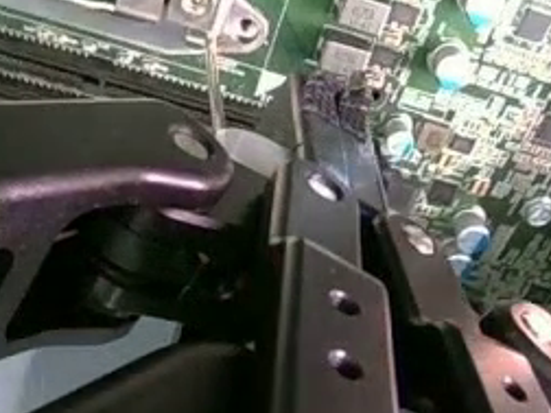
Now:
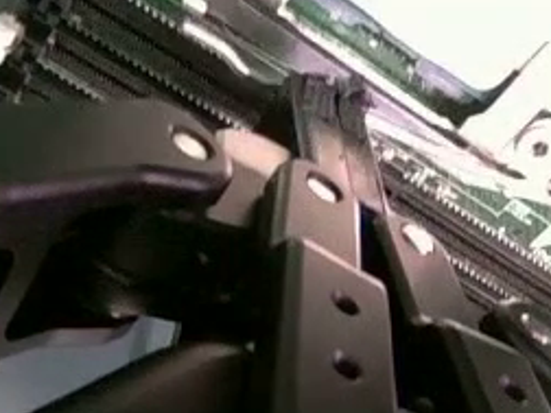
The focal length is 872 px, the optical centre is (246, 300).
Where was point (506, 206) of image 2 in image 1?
[215, 65]
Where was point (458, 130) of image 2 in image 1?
[118, 7]
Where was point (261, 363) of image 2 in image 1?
on the gripper
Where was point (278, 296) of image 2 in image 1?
on the gripper
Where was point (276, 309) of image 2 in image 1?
on the gripper
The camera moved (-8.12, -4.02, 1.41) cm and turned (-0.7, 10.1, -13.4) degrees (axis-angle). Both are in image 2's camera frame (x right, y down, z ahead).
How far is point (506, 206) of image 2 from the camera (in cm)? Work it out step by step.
Match in image 1: (215, 65)
Lens distortion: small
Without the rotation = (215, 65) rotated by (0.7, -10.1, 13.4) degrees = (118, 31)
Parallax in x = 118 - 506 = -388 px
Pixels from centre = 118 - 246 = -128 px
Depth = (focal length · move right - pixels from centre · move ahead) / parallax = (872 · (-8.12) - (-128) · 1.41) / (-388) = (-7080.64 - (-180.48)) / (-388) = -6900.16 / (-388) = 17.8 cm
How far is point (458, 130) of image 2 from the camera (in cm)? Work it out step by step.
Match in image 1: (118, 7)
Lens distortion: small
Without the rotation = (118, 7) rotated by (0.7, -10.1, 13.4) degrees = (33, -56)
Parallax in x = 33 - 458 = -425 px
Pixels from centre = 33 - 246 = -213 px
Depth = (focal length · move right - pixels from centre · move ahead) / parallax = (872 · (-8.12) - (-213) · 1.41) / (-425) = (-7080.64 - (-300.33)) / (-425) = -6780.31 / (-425) = 16.0 cm
